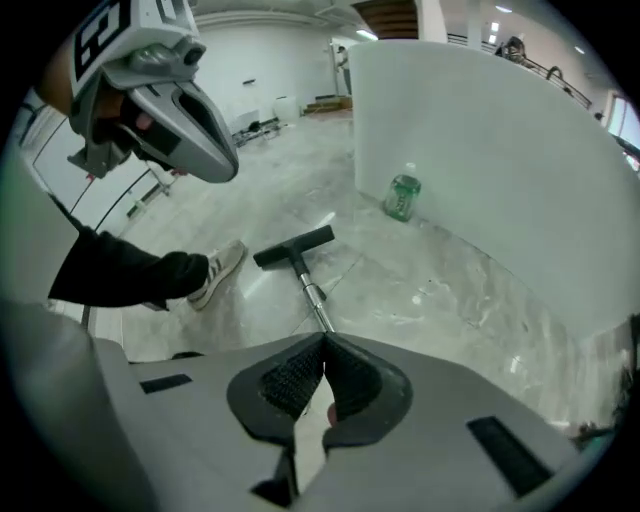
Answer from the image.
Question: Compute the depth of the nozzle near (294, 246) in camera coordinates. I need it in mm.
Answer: 443 mm

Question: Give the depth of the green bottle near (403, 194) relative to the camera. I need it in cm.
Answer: 44.2 cm

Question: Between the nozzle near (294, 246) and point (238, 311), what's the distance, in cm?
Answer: 26.5 cm

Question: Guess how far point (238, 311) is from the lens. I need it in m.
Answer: 0.414 m

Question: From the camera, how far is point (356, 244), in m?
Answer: 0.499 m

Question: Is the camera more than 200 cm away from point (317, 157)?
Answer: No

